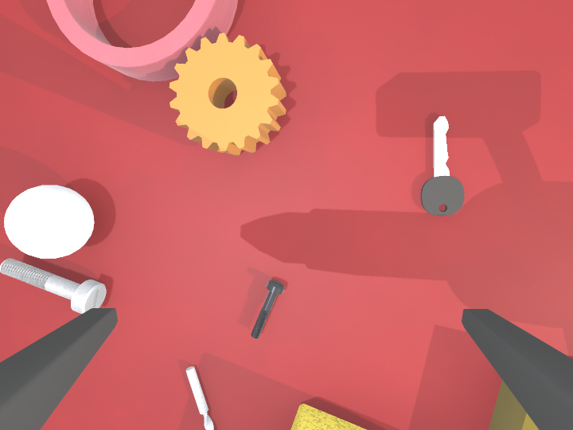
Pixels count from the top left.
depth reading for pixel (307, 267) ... 185 millimeters
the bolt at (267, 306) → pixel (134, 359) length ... 95 millimeters
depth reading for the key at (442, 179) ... 167 millimeters
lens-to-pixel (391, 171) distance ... 174 millimeters
